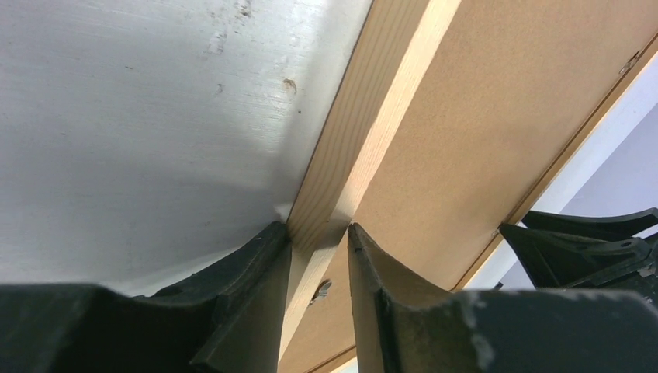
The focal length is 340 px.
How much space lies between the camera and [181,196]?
0.352ft

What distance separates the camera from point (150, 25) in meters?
0.074

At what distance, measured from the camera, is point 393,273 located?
88 mm

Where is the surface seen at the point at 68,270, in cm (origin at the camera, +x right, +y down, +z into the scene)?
(-7.7, 2.4, 9.9)

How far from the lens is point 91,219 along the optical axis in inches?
3.69

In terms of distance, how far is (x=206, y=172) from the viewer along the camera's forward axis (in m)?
0.107

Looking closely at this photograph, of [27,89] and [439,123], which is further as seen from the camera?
[439,123]

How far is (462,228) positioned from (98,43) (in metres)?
0.292

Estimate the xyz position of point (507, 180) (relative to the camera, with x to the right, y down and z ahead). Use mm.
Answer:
(157, -9, 291)

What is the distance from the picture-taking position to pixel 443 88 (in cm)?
15.0

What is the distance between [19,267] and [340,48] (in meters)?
0.112

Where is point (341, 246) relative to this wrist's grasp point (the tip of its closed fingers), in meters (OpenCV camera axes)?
(0.013, 0.013, 0.029)

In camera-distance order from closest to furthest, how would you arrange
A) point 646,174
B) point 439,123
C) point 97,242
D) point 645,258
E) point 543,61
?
point 97,242
point 439,123
point 543,61
point 645,258
point 646,174

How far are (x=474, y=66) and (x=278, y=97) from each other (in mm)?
102

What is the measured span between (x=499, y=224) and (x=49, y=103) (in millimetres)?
397

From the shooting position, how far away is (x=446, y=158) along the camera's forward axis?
0.195 m

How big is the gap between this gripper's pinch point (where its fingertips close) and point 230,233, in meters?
0.037

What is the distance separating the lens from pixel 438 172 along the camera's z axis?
0.656ft

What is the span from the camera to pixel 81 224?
0.093m

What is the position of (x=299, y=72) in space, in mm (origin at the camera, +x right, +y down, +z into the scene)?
(-9, -37, 105)

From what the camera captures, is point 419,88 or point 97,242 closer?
point 97,242

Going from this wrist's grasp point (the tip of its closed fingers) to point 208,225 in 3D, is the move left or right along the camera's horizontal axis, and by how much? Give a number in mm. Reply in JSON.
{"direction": "left", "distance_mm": 38}

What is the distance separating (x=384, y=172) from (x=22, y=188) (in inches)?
5.15

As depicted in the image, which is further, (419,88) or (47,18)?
(419,88)

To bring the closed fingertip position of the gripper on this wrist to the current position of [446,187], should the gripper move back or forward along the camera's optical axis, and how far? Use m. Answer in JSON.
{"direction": "forward", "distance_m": 0.072}

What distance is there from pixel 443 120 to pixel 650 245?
0.262 m

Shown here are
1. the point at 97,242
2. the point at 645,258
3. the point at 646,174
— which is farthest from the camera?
the point at 646,174
